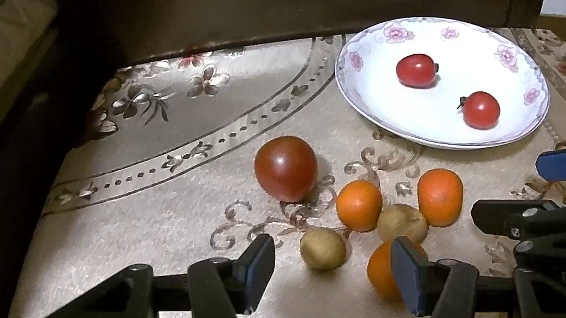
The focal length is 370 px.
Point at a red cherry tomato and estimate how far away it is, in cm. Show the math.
Location: (418, 70)
Endpoints: (417, 53), (417, 87)
Apparent size = 87 - 53 = 34 px
Real size ≈ 2.8 cm
Depth = focal length · real size / apparent size = 370 · 2.8 / 34 = 30.5 cm
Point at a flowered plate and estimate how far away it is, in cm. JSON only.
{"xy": [475, 58], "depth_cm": 32.2}
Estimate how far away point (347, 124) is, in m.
0.289
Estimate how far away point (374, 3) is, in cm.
34.8
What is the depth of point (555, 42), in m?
0.368
